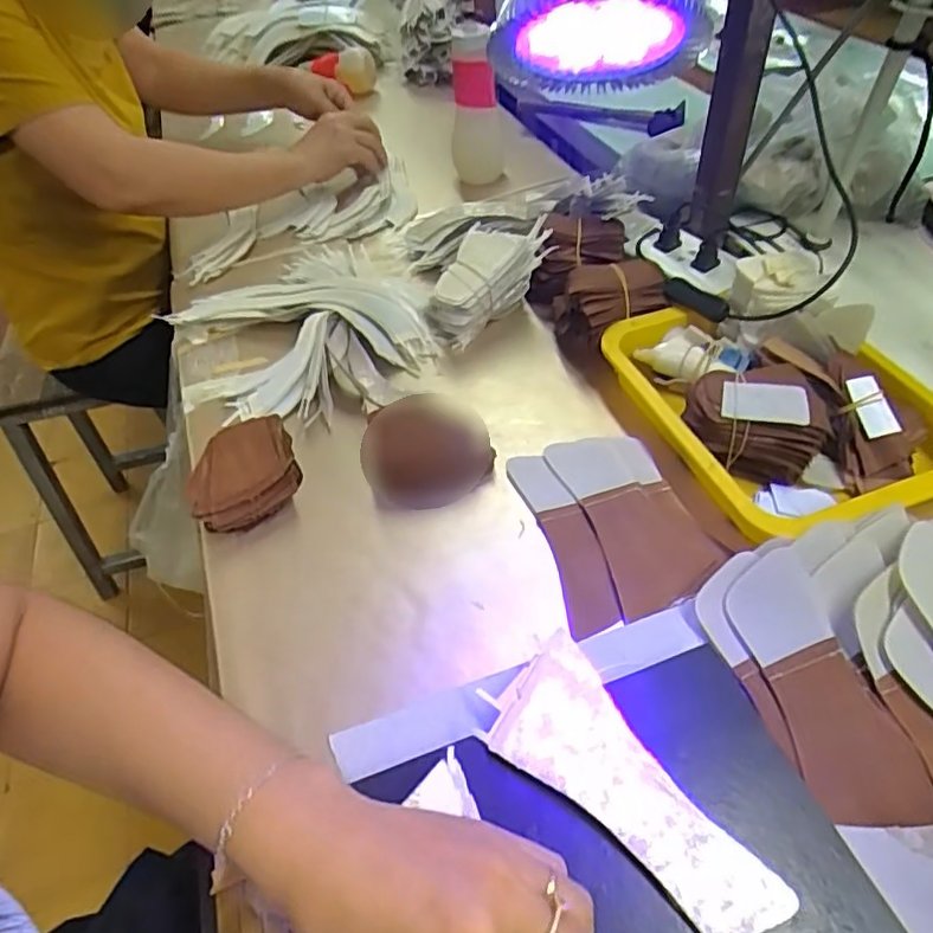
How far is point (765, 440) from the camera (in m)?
0.470
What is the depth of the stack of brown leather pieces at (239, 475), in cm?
53.0
